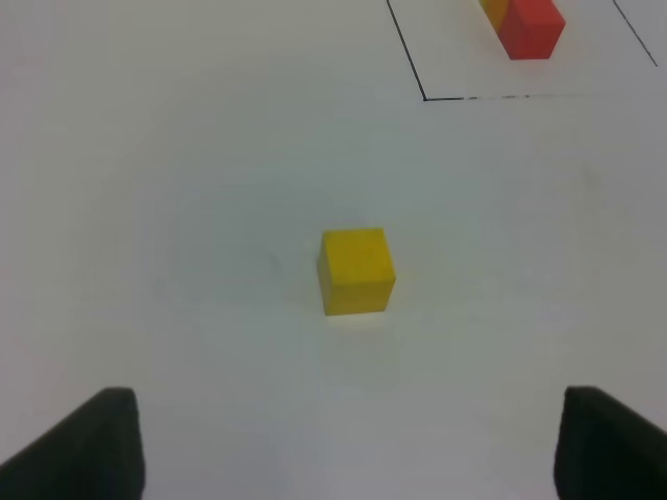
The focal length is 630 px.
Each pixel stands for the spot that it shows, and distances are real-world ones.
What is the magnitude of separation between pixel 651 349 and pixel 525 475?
5.21 inches

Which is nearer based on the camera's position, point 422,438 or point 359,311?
point 422,438

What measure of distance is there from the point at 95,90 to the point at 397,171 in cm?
24.5

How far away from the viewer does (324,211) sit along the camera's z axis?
0.449m

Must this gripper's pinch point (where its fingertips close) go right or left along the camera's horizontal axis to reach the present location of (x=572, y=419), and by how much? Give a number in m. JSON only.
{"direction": "right", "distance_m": 0.039}

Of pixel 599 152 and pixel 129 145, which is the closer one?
pixel 129 145

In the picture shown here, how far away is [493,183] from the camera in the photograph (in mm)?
489

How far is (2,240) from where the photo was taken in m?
0.400

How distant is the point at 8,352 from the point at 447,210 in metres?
0.298

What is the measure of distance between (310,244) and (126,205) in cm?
12.7

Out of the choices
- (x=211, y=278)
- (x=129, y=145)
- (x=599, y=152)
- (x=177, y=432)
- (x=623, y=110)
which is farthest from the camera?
(x=623, y=110)

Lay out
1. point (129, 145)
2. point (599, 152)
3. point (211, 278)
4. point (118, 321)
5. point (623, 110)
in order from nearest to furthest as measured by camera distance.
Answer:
point (118, 321) < point (211, 278) < point (129, 145) < point (599, 152) < point (623, 110)

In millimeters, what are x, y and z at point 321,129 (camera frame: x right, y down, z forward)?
(-14, -99, 503)

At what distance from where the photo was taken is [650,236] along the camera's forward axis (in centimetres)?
47.4

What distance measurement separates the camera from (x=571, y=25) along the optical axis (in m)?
0.641

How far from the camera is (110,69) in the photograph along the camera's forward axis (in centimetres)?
51.8

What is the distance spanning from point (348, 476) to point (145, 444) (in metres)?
0.108

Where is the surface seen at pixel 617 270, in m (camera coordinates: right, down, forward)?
(0.197, 0.011, 0.450)

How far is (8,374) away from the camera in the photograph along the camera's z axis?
13.60 inches

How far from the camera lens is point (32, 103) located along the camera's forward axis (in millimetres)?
481

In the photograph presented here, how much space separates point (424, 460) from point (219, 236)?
0.635 feet

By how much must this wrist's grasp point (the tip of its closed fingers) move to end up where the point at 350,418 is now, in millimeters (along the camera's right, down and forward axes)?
(3, 62, 232)

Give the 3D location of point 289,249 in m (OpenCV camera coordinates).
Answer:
(-0.034, -0.003, 0.424)

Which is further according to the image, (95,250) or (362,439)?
(95,250)

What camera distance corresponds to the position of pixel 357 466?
13.35 inches

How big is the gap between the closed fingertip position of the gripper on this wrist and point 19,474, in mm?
60

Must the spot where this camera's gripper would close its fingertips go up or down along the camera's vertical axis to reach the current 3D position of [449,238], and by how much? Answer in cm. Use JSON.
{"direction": "up", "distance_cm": 4.2}
